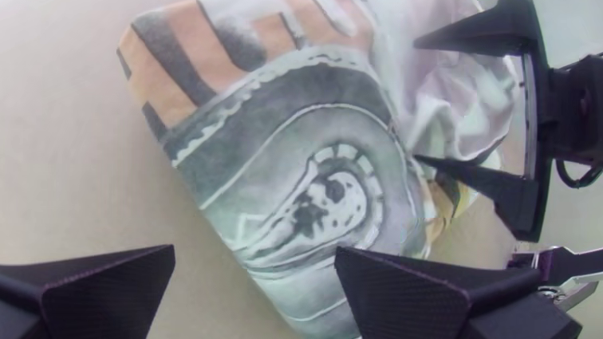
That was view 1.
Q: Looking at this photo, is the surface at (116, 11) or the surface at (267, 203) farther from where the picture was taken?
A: The surface at (116, 11) is further away.
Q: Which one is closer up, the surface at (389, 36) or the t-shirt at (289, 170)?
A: The t-shirt at (289, 170) is nearer the lens.
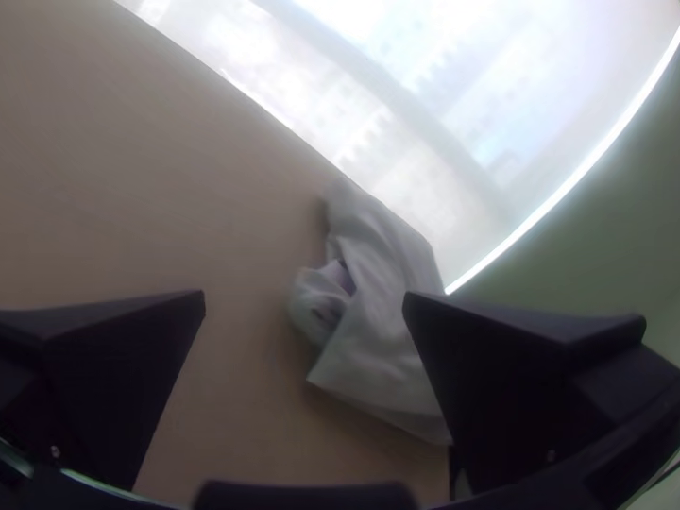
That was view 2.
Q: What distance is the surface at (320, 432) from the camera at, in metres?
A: I'd say 0.191 m.
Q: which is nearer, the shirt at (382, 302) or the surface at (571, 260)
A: I'd say the shirt at (382, 302).
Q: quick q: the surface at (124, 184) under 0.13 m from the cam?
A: No
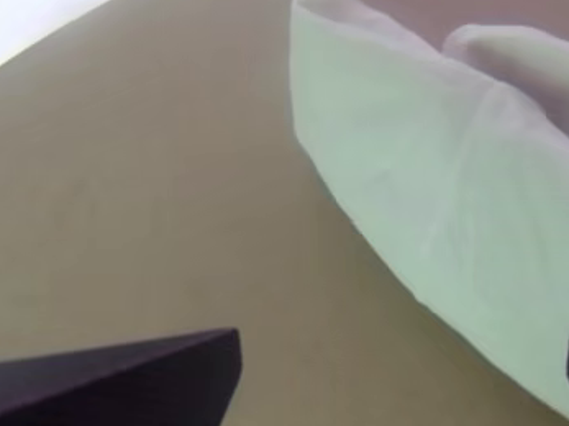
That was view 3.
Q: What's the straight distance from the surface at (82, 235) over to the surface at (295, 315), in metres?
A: They're about 0.156 m apart.
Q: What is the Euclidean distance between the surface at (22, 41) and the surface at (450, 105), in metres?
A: Roughly 0.657 m.
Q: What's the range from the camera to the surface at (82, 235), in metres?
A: Its depth is about 0.346 m.
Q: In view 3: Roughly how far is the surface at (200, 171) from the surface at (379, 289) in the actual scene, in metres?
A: Just about 0.132 m.
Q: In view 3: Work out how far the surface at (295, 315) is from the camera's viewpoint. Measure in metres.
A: I'd estimate 0.276 m.
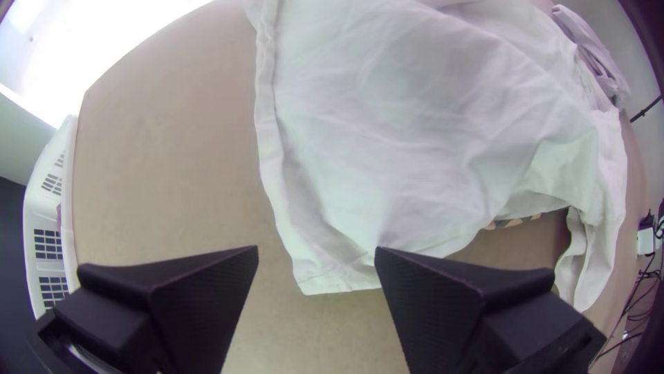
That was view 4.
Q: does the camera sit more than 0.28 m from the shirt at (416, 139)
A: No
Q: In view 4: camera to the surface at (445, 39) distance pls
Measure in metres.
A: 0.119 m.
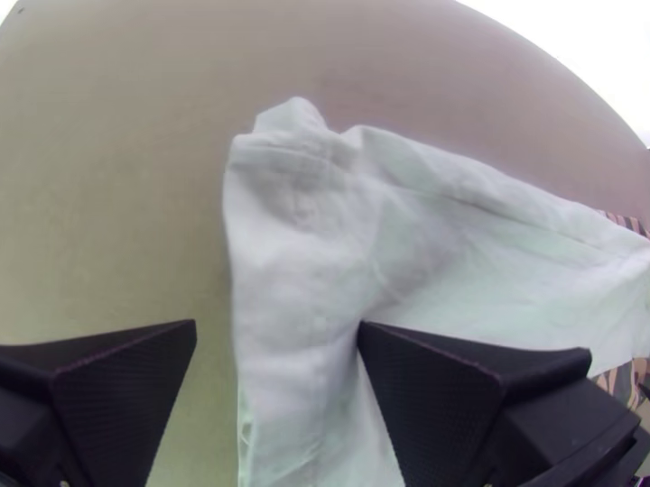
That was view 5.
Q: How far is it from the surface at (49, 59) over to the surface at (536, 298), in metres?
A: I get 0.338 m.
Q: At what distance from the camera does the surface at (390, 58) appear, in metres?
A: Maybe 0.163 m.
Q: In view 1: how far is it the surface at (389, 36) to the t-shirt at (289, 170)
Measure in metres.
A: Looks like 0.112 m.
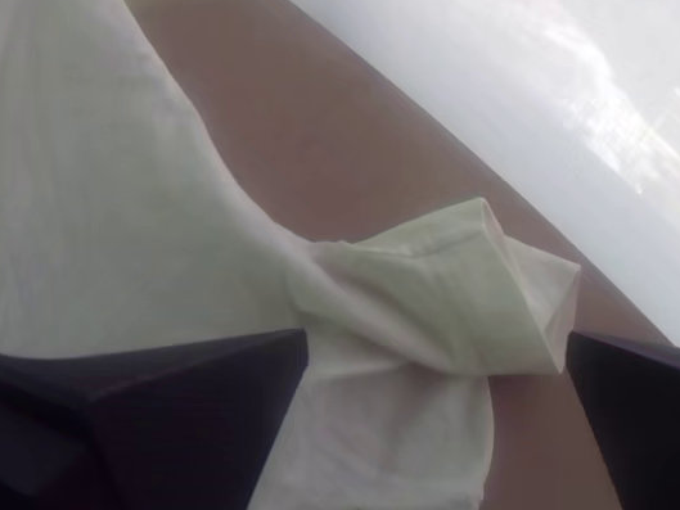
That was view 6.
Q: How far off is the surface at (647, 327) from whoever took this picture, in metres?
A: Looks like 0.206 m.
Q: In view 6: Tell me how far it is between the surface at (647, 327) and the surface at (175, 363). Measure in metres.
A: About 0.244 m.
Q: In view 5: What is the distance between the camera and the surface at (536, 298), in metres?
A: 0.153 m, roughly.
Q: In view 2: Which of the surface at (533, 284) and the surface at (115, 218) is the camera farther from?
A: the surface at (533, 284)
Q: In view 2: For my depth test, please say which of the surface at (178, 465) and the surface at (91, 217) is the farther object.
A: the surface at (91, 217)
